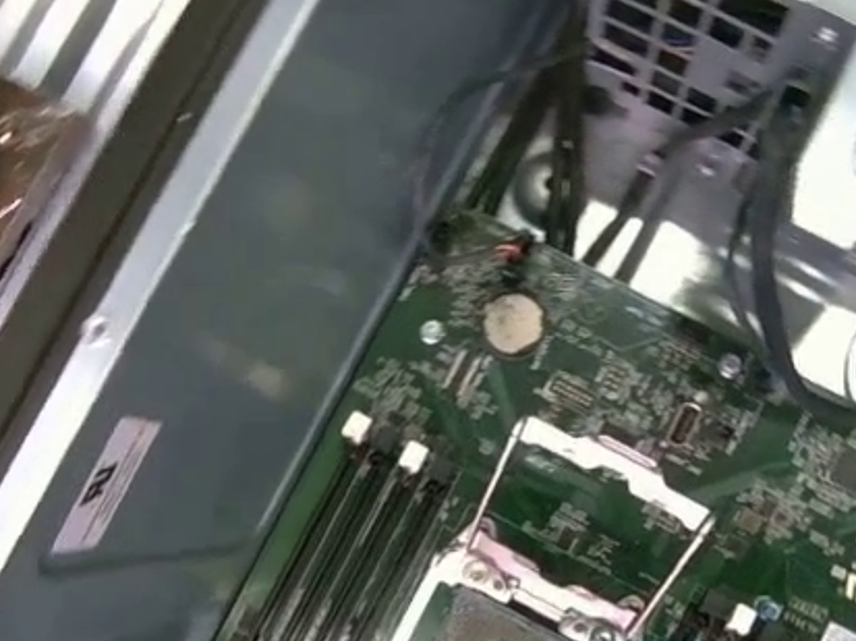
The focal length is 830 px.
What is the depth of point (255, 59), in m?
0.132
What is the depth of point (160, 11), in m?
0.313
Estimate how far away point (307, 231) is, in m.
0.192
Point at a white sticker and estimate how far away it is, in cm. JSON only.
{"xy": [115, 471], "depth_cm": 16.9}
